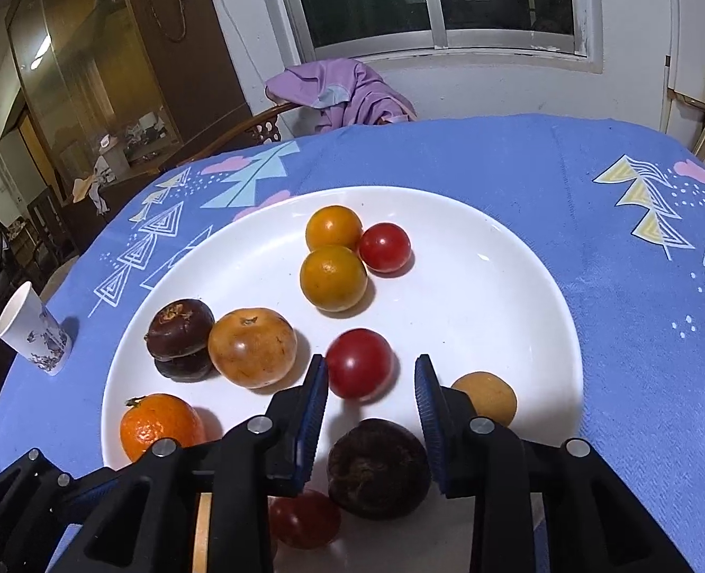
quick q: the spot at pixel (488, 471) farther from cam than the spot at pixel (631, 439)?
no
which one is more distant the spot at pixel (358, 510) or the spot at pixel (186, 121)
spot at pixel (186, 121)
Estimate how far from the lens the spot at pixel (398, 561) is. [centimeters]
9.1
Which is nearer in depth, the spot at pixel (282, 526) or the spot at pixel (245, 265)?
spot at pixel (282, 526)
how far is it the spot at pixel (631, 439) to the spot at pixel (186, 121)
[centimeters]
127.4
